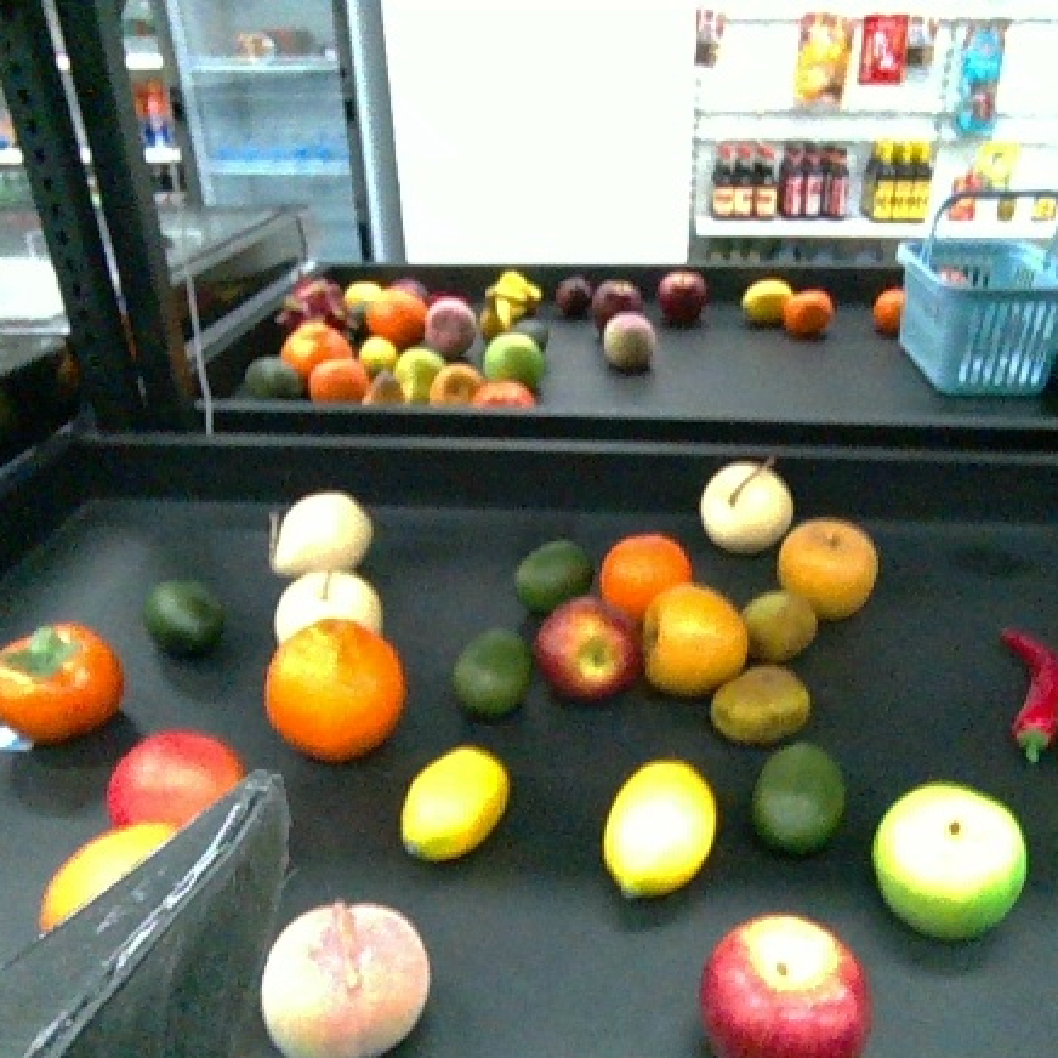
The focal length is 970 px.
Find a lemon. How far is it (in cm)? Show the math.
Position in the image: (663, 828)
Edges: (660, 760), (660, 896)
Apparent span = 896 - 760 = 136 px
Physical span ≈ 8.5 cm
Distance from the camera = focal length × physical span / apparent span = 970 × 8.5 / 136 = 60.6 cm
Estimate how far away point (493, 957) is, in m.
0.550
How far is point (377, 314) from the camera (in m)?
1.555
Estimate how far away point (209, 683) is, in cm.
77.4
